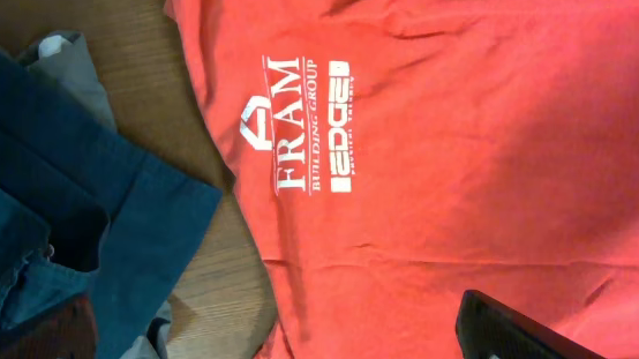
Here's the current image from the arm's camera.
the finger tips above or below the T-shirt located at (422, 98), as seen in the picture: below
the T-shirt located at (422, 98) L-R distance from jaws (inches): right 4.3
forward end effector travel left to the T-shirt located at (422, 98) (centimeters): 20.9
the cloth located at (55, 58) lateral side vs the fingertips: left
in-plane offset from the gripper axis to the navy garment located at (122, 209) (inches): left 4.1 and down 2.2
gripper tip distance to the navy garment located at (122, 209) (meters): 0.186
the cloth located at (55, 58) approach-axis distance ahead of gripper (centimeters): 20.6
